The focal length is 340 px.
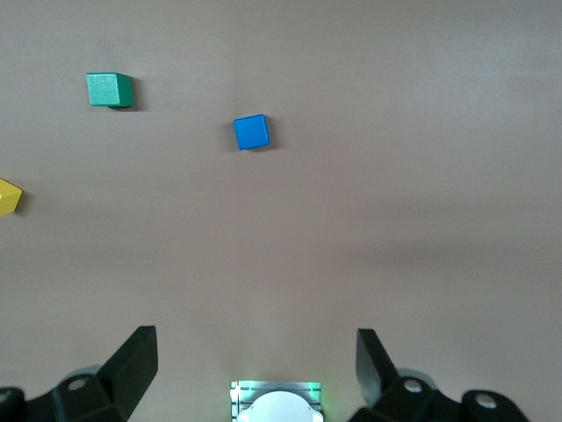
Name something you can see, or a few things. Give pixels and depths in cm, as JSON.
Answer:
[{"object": "blue cube", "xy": [252, 132], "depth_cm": 54.9}, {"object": "green cube", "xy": [110, 90], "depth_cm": 52.8}]

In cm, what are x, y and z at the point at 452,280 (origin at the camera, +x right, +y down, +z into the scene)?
(33.1, 13.4, 66.0)

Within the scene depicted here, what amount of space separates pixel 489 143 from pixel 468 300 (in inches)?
12.01

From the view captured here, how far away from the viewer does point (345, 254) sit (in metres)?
0.648

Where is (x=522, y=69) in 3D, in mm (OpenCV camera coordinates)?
(400, -239, 562)

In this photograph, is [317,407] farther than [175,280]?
Yes

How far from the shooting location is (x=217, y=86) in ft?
1.878

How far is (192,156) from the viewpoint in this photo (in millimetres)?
603

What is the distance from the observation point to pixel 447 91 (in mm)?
571

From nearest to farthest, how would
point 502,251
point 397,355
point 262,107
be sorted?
point 262,107 → point 502,251 → point 397,355

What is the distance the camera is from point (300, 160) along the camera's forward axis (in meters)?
0.603

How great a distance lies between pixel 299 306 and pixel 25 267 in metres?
0.543

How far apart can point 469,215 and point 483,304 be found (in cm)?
19.1

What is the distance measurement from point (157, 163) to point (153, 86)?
0.425ft

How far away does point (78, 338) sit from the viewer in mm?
698

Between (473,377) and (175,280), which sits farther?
(473,377)

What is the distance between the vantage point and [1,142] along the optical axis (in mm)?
598

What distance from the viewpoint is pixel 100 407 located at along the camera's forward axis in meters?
0.096
